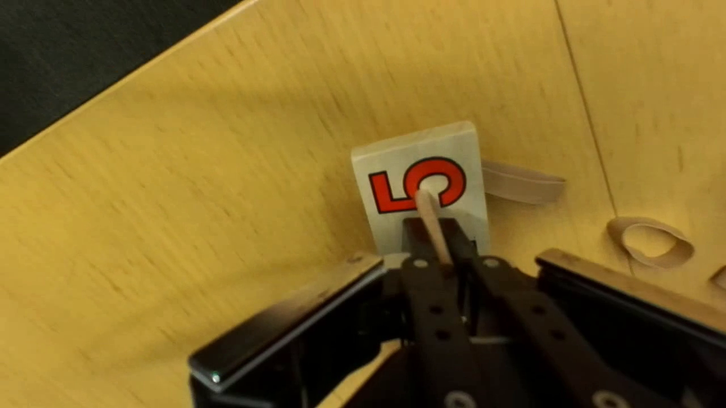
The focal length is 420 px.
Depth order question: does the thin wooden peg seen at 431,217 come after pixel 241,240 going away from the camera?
Nope

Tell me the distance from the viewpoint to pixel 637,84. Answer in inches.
8.2

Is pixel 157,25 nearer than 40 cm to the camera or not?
Nope

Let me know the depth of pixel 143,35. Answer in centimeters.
89.7

